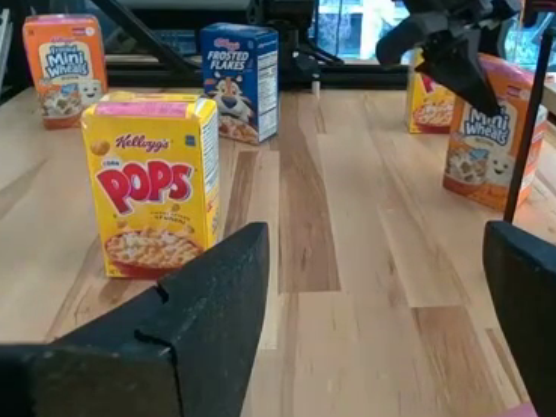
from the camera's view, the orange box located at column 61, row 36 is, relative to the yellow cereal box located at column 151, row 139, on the left.
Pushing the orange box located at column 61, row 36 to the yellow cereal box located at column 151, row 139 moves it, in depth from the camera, closer
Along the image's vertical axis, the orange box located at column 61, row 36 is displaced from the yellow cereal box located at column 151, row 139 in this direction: up.
